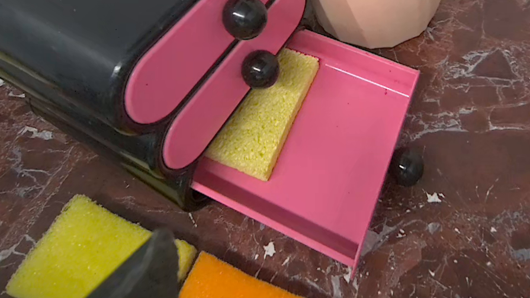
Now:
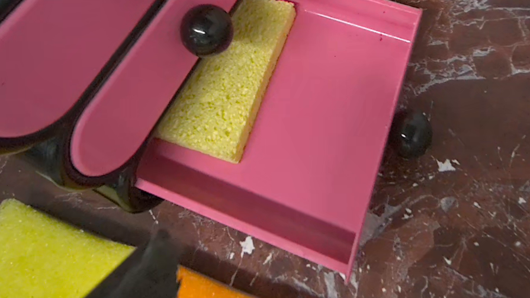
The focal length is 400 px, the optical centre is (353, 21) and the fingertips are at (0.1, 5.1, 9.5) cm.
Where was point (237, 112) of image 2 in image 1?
[269, 139]
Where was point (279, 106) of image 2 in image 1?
[303, 138]
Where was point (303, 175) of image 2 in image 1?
[319, 193]
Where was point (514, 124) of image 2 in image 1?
[489, 169]
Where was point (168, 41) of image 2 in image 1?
[233, 74]
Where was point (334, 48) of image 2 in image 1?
[348, 96]
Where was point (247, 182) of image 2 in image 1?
[273, 196]
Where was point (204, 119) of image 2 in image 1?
[243, 142]
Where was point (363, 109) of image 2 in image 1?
[369, 146]
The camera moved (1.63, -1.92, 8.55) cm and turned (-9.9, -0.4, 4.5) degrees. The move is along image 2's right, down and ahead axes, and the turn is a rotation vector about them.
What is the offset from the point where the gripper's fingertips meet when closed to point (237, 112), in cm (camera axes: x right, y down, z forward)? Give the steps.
Match in image 1: (269, 139)
Lens distortion: small
With the camera's turn undone = (269, 139) rotated by (9.9, 0.4, -4.5) degrees = (281, 73)
Shift in x = 281 - 237 = 44 px
Pixels from centre = 281 - 353 = -72 px
Depth = (focal length * move right - pixels from centre * move ahead) / shift = (400 * 1.63 - (-72) * 8.55) / 44 = (652 - (-615.6)) / 44 = 1267.6 / 44 = 28.8 cm
Right of the camera: about -8.4 cm
Down from the camera: about 6.2 cm
Offset = (right, down, depth) - fingertips = (-8.4, 6.2, 28.8) - (0.1, 5.1, 9.5) = (-8.5, 1.1, 19.3) cm
Between the fingers? no
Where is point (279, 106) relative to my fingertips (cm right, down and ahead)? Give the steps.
Match in image 1: (303, 138)
Lens distortion: small, but non-square pixels can throw off triangulation
Estimated depth: about 29.9 cm
Right of the camera: about -5.5 cm
Down from the camera: about 5.9 cm
Offset = (right, down, depth) - fingertips = (-5.5, 5.9, 29.9) - (0.1, 5.1, 9.5) = (-5.6, 0.8, 20.4) cm
Between the fingers? no
